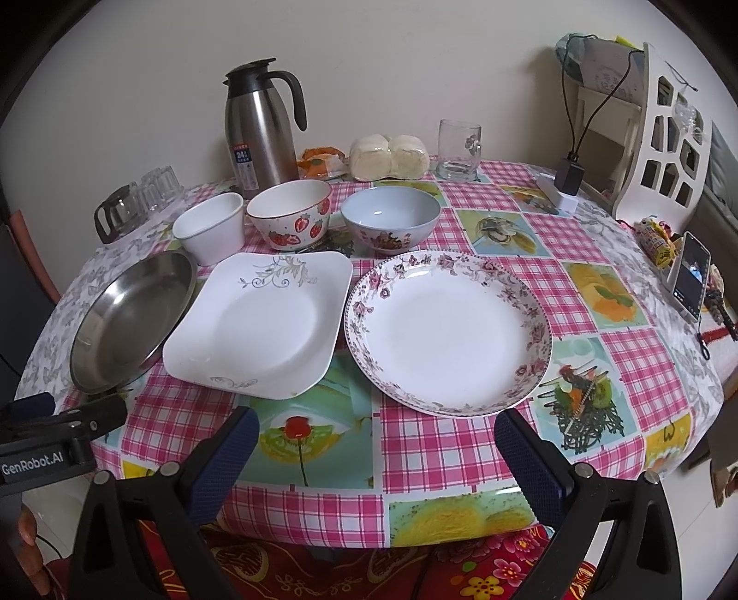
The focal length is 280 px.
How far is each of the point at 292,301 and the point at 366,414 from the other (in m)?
0.138

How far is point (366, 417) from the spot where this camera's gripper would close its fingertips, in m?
0.080

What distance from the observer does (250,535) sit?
0.488 ft

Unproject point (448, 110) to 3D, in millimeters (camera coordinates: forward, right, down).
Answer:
(509, 174, -506)

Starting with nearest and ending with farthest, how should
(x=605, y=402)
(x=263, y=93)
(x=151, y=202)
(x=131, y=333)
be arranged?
(x=605, y=402)
(x=131, y=333)
(x=263, y=93)
(x=151, y=202)

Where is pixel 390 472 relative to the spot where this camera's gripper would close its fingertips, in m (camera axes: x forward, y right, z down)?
(0.042, 0.010, 0.062)

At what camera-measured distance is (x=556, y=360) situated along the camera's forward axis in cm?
22.3

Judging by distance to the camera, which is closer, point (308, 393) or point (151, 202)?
point (308, 393)

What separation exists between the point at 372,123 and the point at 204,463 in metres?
0.695

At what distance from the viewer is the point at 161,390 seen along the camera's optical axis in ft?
0.713

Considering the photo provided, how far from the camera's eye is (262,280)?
11.59 inches

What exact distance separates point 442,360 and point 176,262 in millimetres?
357

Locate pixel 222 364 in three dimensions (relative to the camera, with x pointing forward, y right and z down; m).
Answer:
(0.228, -0.136, 0.036)

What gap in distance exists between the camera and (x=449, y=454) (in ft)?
0.584

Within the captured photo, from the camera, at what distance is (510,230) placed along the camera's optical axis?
36.0 centimetres

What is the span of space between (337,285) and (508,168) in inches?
21.22

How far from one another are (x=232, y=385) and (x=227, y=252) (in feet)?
0.729

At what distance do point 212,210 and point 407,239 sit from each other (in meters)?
0.309

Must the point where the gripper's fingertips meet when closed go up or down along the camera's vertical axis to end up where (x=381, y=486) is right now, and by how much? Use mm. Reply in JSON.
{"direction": "down", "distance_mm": 69}

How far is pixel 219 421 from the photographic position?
0.196 m

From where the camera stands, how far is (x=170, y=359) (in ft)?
0.675

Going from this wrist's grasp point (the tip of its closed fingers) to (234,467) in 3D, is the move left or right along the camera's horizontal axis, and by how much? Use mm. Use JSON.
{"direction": "left", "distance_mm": 49}

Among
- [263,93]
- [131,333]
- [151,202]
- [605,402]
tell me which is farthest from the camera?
[151,202]

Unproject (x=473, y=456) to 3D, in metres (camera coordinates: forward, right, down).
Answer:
(0.175, 0.070, 0.092)

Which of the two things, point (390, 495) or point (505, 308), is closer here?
point (390, 495)

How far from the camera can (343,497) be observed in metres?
0.161
